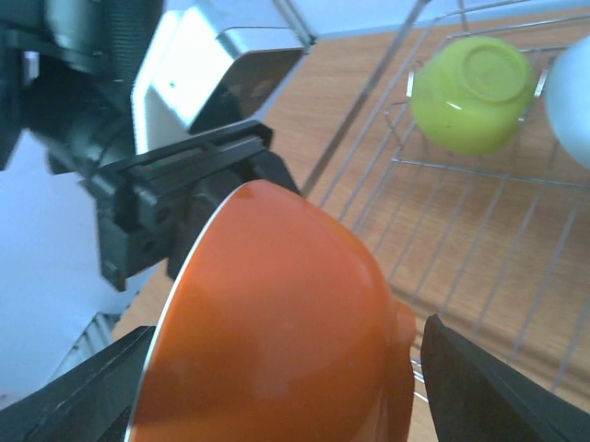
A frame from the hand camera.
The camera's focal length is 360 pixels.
Input: depth of the surface at 188,162
Report lengths in cm. Leave out the unit.
Output: 15.7
Input: Going by depth from the camera, is the surface at 412,285 the nearer one relative to the surface at 337,321? Write 1 for yes and 0 for no.
Output: 0
Input: Compare the surface at 39,119 with the surface at 149,233: which one is closer to the camera?
Output: surface at 149,233
Input: distance from camera to the surface at 230,394, in cm? Leave out the unit.
Output: 7.5
Input: Give me the range from the camera to the surface at 306,258. Report lengths in cm. Leave out the unit.
Output: 9.3
Input: how far away is the surface at 39,119 from the surface at 412,285
Report lengths in cm. Leave out the unit.
Output: 33.7
Input: Could you tell me how far apart the surface at 306,258 and the surface at 149,233 really are, in cm? Leave out the unit.
Output: 9.2
Input: The surface at 230,394 to the surface at 188,162, how far, in cm? Leave out the unit.
Output: 10.7
